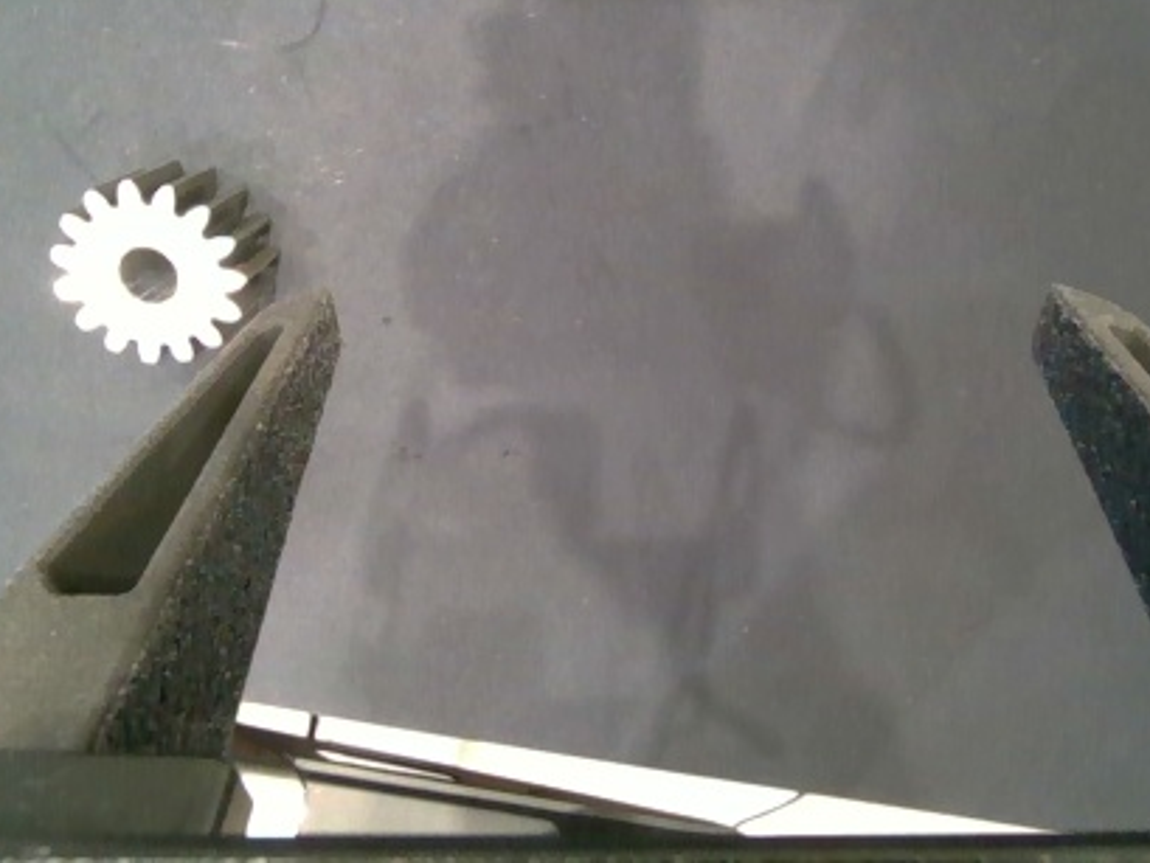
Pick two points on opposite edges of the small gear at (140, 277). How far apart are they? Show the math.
Real span ≈ 5.7 cm
Edge pixels: (79, 327), (246, 193)
Span in the image = √((246 - 79)² + (327 - 193)²) = 214 px
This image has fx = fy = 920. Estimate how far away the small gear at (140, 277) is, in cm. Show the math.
Depth = focal length × real span / span in the image = 920 × 5.7 / 214 = 24.5 cm
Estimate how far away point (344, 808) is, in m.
0.396
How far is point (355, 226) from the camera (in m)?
0.267
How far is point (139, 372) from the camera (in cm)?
28.2
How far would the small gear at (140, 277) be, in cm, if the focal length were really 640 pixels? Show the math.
Depth = focal length × real span / span in the image = 640 × 5.7 / 214 = 17.0 cm
